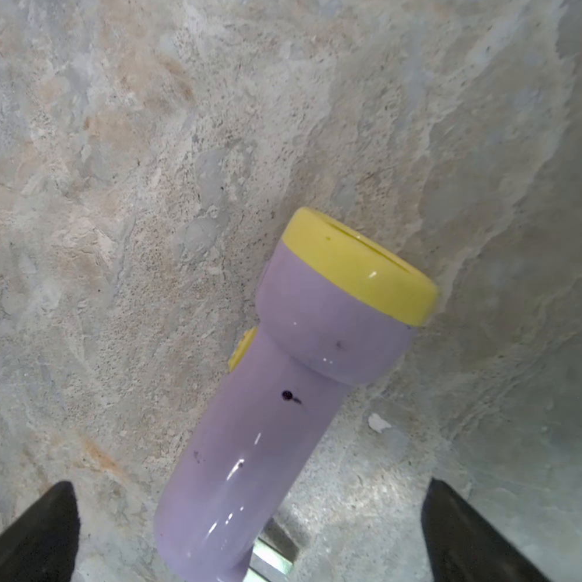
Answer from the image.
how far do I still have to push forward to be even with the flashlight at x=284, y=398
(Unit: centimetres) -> 2.2 centimetres.
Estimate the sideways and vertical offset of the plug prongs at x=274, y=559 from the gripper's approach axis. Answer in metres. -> You'd move 0.011 metres to the right and 0.073 metres down.
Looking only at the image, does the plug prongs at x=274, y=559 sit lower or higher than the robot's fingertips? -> In the image, the plug prongs at x=274, y=559 appears lower than the robot's fingertips.
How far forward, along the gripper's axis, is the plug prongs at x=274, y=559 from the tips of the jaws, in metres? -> 0.028 metres along the approach axis.
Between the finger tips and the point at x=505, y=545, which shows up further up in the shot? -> In the shot, the finger tips appear further up.
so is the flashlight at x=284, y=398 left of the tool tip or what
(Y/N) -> N
